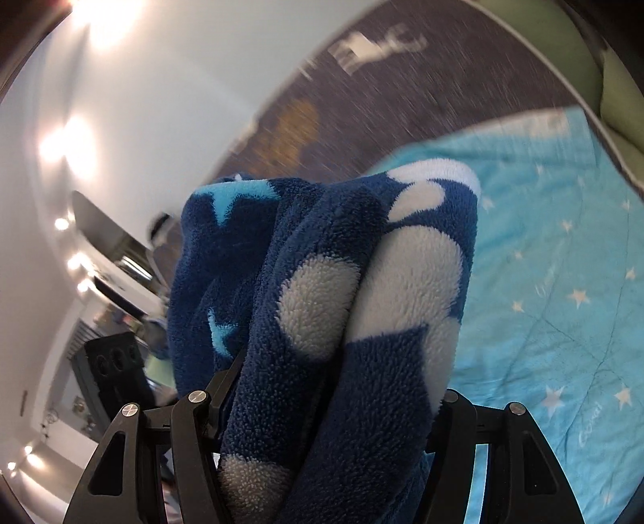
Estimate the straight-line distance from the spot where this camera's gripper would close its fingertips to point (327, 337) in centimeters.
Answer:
7.2

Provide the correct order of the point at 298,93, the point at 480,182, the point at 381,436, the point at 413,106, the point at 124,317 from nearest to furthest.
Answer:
the point at 381,436 → the point at 480,182 → the point at 413,106 → the point at 298,93 → the point at 124,317

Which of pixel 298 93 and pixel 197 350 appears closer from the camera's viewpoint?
pixel 197 350

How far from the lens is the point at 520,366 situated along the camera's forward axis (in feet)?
0.52

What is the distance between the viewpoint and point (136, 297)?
2.55 meters

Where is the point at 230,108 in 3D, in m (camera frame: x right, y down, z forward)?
(-0.357, -0.670, 0.744)

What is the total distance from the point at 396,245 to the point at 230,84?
3.330ft

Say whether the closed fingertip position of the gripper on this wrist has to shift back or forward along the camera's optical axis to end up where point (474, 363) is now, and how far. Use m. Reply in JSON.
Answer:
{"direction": "forward", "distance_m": 0.065}

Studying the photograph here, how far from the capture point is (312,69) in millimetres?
543

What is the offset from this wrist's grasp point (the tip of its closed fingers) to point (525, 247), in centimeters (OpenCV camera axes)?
(25.4, -8.0, 10.7)

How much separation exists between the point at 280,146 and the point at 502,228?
0.62m

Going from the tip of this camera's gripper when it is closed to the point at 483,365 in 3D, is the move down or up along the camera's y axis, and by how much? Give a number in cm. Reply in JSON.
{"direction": "down", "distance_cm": 4.0}

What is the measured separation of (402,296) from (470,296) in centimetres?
25.1

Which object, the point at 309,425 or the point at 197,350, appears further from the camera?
the point at 197,350

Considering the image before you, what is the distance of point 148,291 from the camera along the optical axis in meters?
2.51

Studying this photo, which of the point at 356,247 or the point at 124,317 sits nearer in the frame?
the point at 356,247

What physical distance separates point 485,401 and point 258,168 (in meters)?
0.81

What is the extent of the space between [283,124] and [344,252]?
0.76 m

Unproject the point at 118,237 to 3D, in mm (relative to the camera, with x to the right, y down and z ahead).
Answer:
(-2829, -615, 2550)

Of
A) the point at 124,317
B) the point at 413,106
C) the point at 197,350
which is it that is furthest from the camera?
the point at 124,317

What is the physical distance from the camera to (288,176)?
63.7cm

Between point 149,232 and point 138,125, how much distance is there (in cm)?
64.0

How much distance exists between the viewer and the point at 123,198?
1171 millimetres

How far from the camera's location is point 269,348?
6.0cm

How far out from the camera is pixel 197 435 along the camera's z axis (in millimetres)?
59

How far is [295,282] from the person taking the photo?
0.06 meters

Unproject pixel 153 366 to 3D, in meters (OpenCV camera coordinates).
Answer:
(-0.986, 0.490, 1.149)
